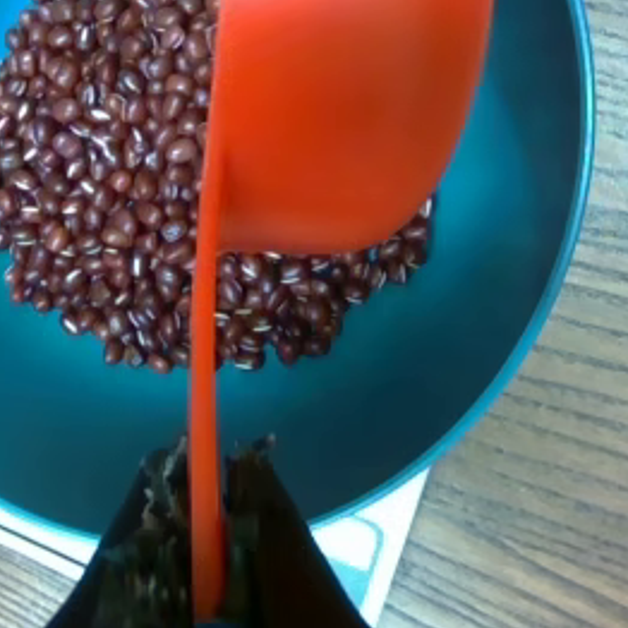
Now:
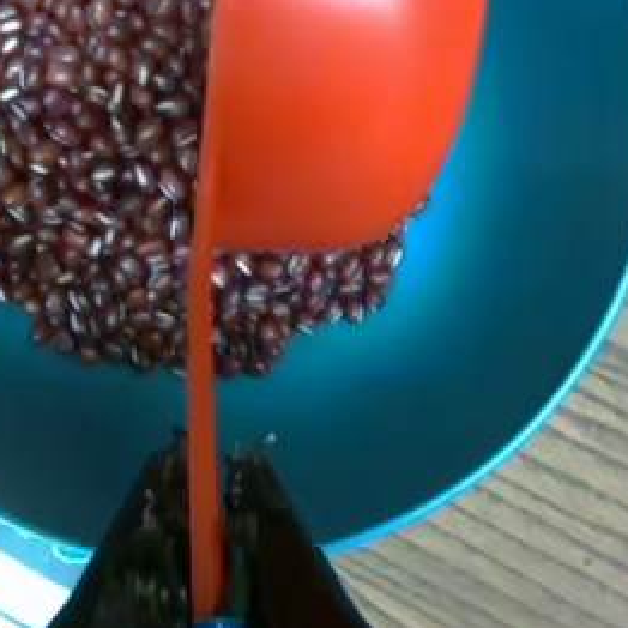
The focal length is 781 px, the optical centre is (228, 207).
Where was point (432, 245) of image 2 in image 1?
[464, 190]
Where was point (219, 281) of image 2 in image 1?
[251, 273]
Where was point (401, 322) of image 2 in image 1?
[449, 270]
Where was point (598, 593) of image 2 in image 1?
out of view
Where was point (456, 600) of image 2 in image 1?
out of view
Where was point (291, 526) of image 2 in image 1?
on the gripper
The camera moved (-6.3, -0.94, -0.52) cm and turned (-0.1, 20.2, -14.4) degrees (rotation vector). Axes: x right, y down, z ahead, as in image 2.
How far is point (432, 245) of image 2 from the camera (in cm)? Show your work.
In image 1: (464, 190)
Lens distortion: small
With the camera's turn undone = (464, 190) rotated by (0.1, -20.2, 14.4) degrees = (182, 212)
Disparity in x = 182 − 432 = -250 px
Pixels from centre = 182 − 228 = -46 px
Depth = (focal length × move right − pixels from centre × move ahead) ÷ disparity = (781 × (-6.3) − (-46) × (-0.52)) ÷ (-250) = (-4920.3 − 23.92) ÷ (-250) = -4944.22 ÷ (-250) = 19.8 cm
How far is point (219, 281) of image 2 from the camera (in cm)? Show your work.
In image 1: (251, 273)
Lens distortion: small
With the camera's turn undone = (251, 273) rotated by (0.1, -20.2, 14.4) degrees = (-49, 243)
Disparity in x = -49 − 219 = -268 px
Pixels from centre = -49 − 228 = -277 px
Depth = (focal length × move right − pixels from centre × move ahead) ÷ disparity = (781 × (-6.3) − (-277) × (-0.52)) ÷ (-268) = (-4920.3 − 144.04) ÷ (-268) = -5064.34 ÷ (-268) = 18.9 cm
